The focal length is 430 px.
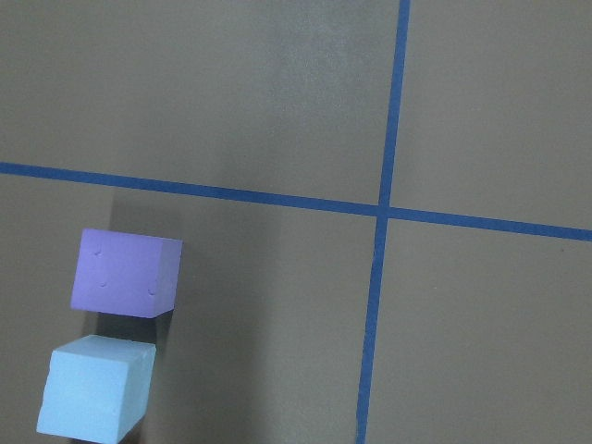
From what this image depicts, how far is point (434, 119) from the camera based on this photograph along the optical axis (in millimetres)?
390

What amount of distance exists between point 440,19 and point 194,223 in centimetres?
29.5

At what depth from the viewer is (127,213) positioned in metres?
0.380

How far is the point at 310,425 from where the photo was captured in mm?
367

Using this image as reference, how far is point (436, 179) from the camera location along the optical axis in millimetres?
386

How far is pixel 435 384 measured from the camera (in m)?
0.372

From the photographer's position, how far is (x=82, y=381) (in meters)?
0.307

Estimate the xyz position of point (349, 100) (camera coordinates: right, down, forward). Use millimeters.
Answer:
(48, -110, 390)

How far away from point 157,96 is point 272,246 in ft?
0.564

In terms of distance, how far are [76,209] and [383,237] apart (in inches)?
10.82

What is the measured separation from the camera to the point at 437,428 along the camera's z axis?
36.9 cm

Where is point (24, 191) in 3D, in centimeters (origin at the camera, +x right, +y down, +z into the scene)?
(-24.3, -2.6, 38.0)

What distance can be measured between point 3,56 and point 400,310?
428 mm

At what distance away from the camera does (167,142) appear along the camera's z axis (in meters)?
0.385

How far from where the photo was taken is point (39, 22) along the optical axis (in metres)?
0.392

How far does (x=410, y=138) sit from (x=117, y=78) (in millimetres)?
272

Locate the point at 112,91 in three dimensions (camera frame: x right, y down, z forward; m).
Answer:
(-0.167, -0.118, 0.388)

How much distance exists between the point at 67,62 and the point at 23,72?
4.1 centimetres
